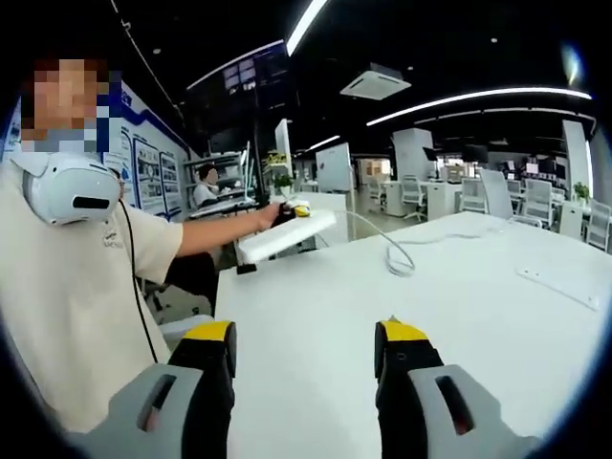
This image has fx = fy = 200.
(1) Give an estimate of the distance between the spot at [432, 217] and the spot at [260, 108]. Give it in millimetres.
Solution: Just about 3361 millimetres.
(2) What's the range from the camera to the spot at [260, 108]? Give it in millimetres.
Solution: That's 709 millimetres.
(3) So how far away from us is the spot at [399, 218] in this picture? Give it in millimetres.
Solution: Depth: 3874 millimetres.
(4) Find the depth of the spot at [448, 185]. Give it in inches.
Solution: Looks like 106.9 inches.
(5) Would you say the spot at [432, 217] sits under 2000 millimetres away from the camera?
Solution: no
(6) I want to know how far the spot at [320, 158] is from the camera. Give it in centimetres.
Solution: Maybe 288.3 centimetres.
